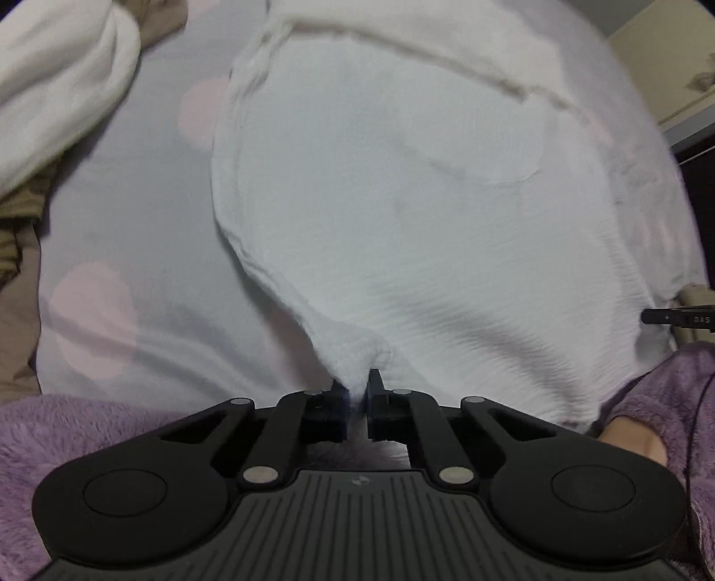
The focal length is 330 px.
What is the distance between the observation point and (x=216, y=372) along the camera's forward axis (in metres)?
0.174

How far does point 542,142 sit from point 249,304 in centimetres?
35.4

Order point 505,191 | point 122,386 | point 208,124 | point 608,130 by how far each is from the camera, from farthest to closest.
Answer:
point 608,130 → point 505,191 → point 208,124 → point 122,386

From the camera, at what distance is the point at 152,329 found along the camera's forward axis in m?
0.163

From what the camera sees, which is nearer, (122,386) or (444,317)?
(122,386)

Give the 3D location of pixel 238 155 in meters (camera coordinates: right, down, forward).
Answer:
(-0.084, -0.094, 0.195)

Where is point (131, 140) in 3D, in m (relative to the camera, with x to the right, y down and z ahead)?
(-0.165, -0.111, 0.172)

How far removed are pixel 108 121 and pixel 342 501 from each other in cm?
27.8

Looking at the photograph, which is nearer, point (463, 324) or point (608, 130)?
point (463, 324)

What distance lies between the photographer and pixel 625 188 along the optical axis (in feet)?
1.308

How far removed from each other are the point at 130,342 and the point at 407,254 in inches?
7.38

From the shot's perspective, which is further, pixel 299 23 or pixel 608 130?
pixel 608 130

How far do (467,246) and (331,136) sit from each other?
131 mm

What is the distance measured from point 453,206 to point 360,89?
126 millimetres

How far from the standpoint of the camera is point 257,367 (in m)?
0.182

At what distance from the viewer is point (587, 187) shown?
32.5 centimetres

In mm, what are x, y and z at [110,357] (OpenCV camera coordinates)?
(-152, 37, 152)

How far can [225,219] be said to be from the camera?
185 mm

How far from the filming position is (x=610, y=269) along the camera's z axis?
0.314 meters

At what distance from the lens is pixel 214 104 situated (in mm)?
196

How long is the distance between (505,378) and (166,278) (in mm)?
250

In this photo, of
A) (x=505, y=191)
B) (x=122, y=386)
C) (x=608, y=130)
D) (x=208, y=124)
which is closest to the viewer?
(x=122, y=386)

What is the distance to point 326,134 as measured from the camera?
218 millimetres
